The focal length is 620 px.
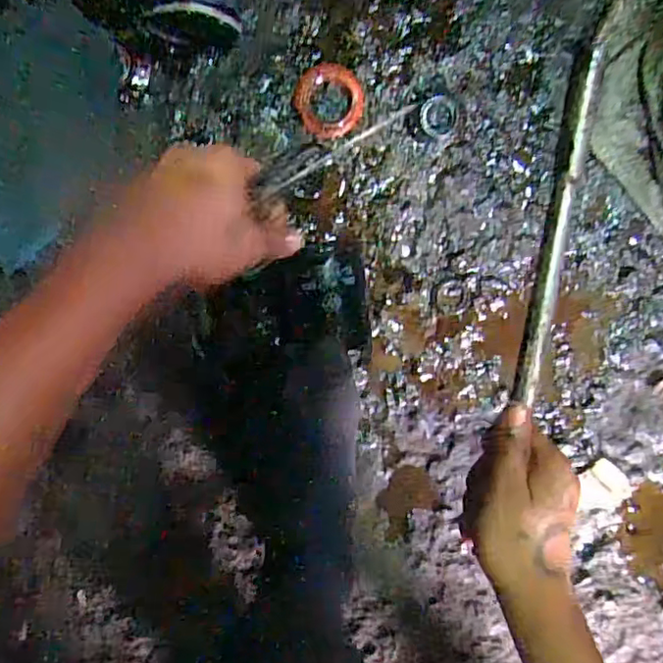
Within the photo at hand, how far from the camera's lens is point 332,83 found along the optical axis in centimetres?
49.1

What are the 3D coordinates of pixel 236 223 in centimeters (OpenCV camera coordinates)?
(-5.2, -6.0, 34.0)

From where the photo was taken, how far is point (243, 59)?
0.48 meters

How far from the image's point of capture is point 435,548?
0.56 m

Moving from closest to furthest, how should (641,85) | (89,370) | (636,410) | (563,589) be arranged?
(89,370), (563,589), (641,85), (636,410)

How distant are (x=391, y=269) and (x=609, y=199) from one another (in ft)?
0.61

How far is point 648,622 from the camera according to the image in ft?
1.89

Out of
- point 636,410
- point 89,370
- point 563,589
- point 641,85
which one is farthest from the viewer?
point 636,410

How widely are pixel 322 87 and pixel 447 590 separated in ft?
1.51

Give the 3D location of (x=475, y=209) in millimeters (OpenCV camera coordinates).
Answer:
(119, -101, 511)

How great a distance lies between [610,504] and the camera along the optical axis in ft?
1.81

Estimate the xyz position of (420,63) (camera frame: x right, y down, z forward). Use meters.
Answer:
(0.070, -0.211, 0.486)

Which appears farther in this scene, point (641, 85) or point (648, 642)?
point (648, 642)

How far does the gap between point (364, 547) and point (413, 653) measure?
0.12 meters

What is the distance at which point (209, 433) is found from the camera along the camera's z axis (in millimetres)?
538

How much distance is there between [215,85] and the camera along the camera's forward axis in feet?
1.60

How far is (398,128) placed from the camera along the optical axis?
49.6cm

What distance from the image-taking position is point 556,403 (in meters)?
0.54

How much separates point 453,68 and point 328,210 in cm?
14.8

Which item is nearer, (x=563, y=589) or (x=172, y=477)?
(x=563, y=589)

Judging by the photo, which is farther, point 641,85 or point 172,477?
point 172,477

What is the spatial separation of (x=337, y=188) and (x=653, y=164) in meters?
0.25

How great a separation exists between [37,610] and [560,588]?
44.3cm
